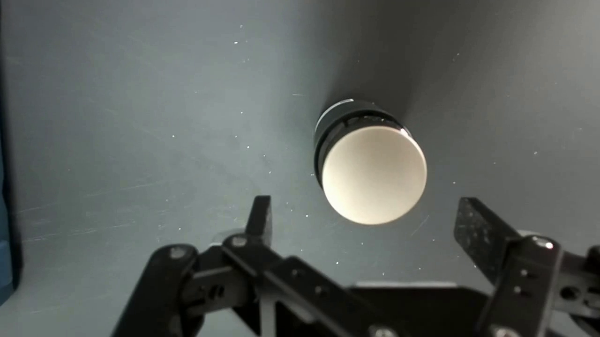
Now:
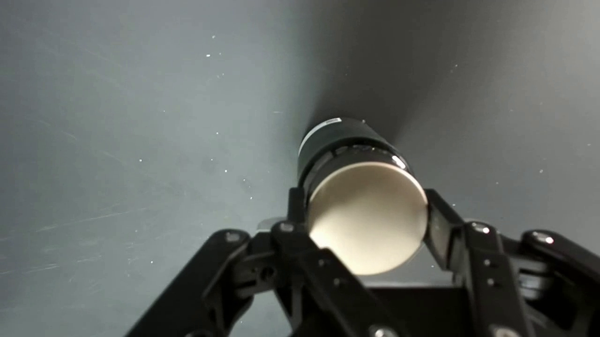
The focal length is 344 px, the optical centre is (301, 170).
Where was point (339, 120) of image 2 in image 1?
[352, 100]
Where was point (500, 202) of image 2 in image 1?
[499, 181]
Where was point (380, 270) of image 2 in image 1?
[386, 220]
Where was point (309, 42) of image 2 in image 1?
[326, 31]
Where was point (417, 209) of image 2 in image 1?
[418, 169]
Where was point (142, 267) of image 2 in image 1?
[171, 233]
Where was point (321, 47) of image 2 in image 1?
[336, 35]
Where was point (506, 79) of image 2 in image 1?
[505, 67]
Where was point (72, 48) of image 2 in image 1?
[118, 35]
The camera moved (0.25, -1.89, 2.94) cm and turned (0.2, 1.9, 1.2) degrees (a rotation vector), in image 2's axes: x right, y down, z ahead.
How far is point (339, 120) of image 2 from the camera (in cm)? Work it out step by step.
In image 1: (352, 100)
Lens distortion: small
Without the rotation = (352, 100) rotated by (-0.2, -1.9, -1.2) degrees = (339, 101)
Shift in y = 101 − 120 = -19 px
Pixels from centre = 101 − 170 = -69 px
Depth = (focal length × move down − pixels from centre × move ahead) / shift = (344 × (-1.89) − (-69) × 2.94) / (-19) = (-650.16 − (-202.86)) / (-19) = -447.3 / (-19) = 23.5 cm
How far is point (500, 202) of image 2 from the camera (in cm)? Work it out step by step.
In image 1: (499, 181)
Lens distortion: small
Without the rotation = (499, 181) rotated by (-0.2, -1.9, -1.2) degrees = (484, 178)
Shift in y = 178 − 202 = -24 px
Pixels from centre = 178 − 170 = 8 px
Depth = (focal length × move down − pixels from centre × move ahead) / shift = (344 × (-1.89) − 8 × 2.94) / (-24) = (-650.16 − 23.52) / (-24) = -673.68 / (-24) = 28.1 cm
